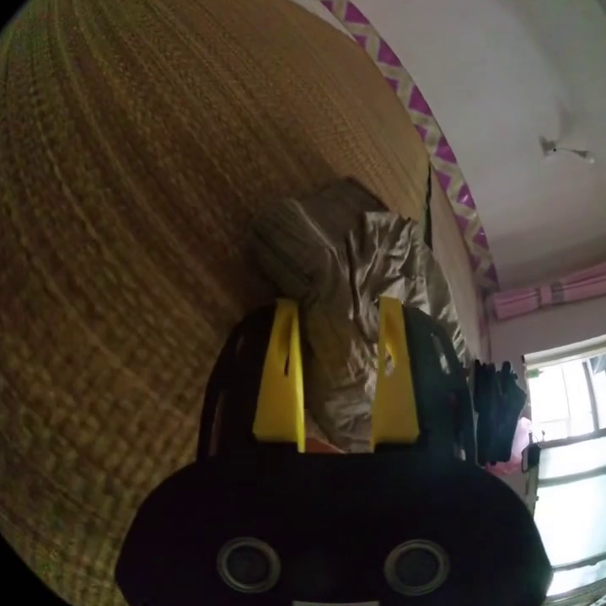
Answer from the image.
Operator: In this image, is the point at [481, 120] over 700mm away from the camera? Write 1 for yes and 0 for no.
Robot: 1
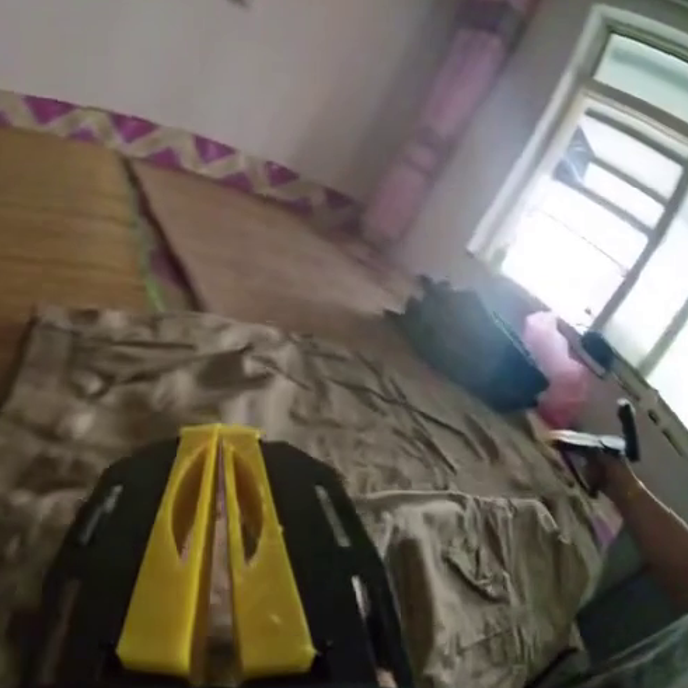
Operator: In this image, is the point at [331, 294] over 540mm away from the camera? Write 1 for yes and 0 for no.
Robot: 1
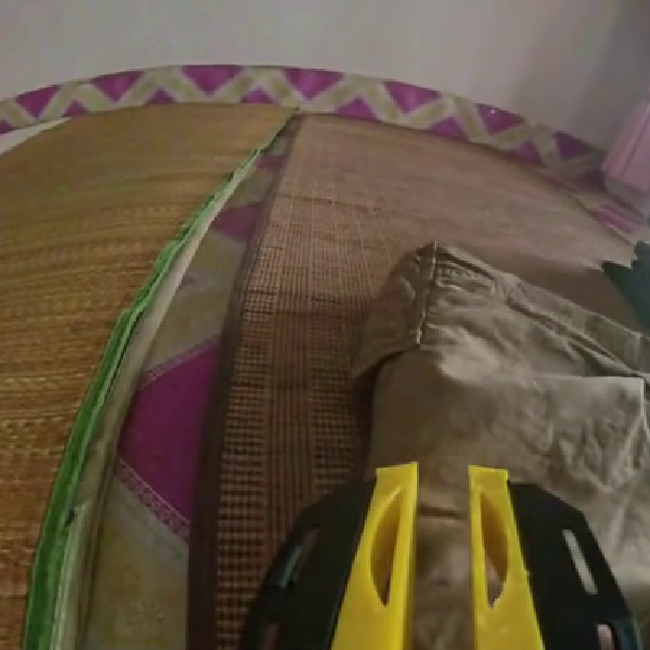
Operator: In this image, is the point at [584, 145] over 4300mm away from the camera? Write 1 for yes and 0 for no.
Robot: 0
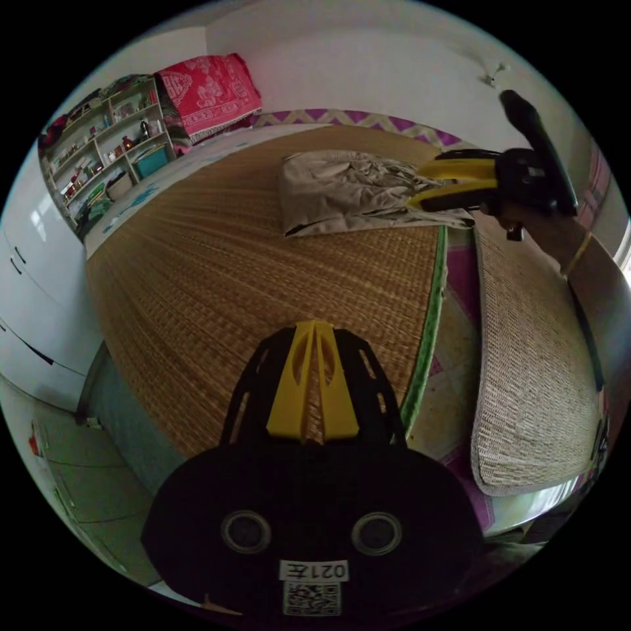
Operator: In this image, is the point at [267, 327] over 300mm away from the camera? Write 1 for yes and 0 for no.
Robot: 0
